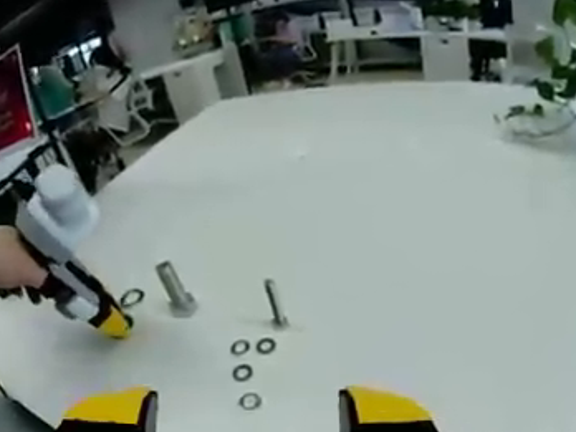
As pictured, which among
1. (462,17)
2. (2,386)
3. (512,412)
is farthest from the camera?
(462,17)

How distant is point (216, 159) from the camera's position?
75.6cm

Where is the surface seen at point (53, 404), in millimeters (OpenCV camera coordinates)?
(-246, 204, 274)

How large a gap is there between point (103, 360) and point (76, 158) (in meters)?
2.49

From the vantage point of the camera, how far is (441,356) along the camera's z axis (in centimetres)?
27.2

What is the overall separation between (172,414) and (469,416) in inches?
9.99

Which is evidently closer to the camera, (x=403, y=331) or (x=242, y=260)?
(x=403, y=331)

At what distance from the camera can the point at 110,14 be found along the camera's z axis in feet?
14.81

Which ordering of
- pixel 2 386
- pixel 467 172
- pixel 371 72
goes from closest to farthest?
1. pixel 2 386
2. pixel 467 172
3. pixel 371 72

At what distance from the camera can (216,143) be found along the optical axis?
848 mm

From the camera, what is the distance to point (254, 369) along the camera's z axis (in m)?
0.30

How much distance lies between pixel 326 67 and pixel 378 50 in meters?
0.78

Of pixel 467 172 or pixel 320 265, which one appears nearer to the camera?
pixel 320 265

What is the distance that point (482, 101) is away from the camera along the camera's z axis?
81.5cm

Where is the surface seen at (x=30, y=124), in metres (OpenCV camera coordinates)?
(-0.551, -0.214, 0.598)

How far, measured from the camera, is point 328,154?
0.66 m

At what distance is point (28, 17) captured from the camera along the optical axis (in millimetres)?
3089

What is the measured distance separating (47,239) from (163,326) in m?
0.17

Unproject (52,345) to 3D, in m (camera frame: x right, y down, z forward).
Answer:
(-0.298, 0.165, 0.352)

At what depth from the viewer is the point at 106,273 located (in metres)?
0.47

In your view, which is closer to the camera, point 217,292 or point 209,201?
point 217,292

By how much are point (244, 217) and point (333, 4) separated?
4.90 m

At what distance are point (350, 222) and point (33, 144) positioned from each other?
673 millimetres
